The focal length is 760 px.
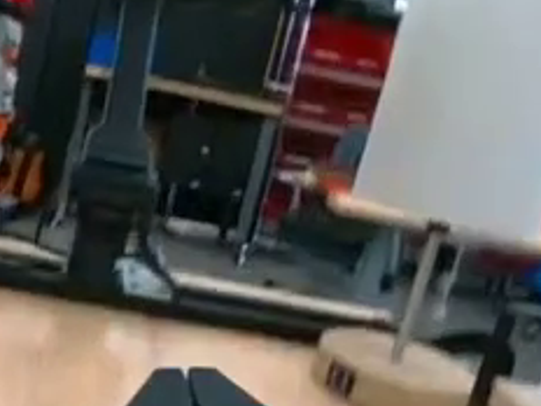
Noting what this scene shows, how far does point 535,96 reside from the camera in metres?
0.637

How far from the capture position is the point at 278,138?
4556mm

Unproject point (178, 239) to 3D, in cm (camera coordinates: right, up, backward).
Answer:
(-58.4, -22.7, -468.8)

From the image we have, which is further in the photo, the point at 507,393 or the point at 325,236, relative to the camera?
the point at 325,236

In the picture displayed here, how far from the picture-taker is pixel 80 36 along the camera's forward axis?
14.094 ft

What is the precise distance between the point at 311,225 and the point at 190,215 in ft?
3.380

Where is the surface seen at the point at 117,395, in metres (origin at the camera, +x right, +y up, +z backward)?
(-0.115, -0.145, -0.551)

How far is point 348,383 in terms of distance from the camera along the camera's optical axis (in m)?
0.667

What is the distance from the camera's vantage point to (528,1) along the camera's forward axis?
2.050ft

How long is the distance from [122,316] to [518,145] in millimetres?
377

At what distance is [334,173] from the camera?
3.331 meters

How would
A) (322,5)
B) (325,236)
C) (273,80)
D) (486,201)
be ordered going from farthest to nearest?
1. (273,80)
2. (325,236)
3. (486,201)
4. (322,5)

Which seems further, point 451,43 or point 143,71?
point 143,71

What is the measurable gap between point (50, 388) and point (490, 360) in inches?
12.74

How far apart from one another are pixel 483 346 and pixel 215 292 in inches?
11.04

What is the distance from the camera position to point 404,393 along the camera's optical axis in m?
0.651

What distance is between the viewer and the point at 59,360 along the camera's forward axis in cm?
58.4

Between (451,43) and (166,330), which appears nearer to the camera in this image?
(451,43)

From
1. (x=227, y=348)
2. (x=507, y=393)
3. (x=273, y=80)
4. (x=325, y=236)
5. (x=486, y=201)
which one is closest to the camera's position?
(x=507, y=393)

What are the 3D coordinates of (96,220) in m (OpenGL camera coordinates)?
(-0.174, -0.017, -0.737)

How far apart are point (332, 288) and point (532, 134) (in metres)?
3.268

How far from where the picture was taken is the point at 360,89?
15.643ft

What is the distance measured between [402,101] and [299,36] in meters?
4.164
